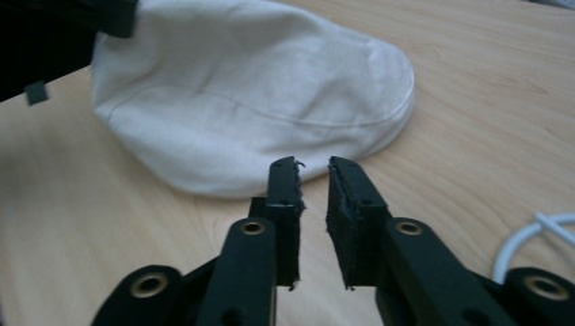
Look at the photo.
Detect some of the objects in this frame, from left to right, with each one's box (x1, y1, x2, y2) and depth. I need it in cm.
- white fabric cap: [92, 0, 414, 198]; 20.3 cm
- white cable: [492, 213, 575, 284]; 17.0 cm

